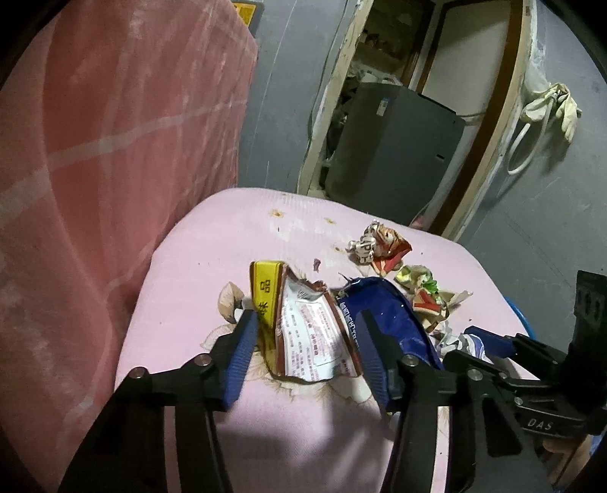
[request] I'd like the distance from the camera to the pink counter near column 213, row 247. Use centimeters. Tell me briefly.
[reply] 18.6 cm, roughly.
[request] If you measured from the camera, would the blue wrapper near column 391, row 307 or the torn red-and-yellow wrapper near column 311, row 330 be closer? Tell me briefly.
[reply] The torn red-and-yellow wrapper is closer to the camera.
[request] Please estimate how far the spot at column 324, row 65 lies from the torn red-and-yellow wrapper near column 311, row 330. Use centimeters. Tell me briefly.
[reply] Close to 65.6 cm.
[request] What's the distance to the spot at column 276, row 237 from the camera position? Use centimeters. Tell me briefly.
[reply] It's 21.8 cm away.
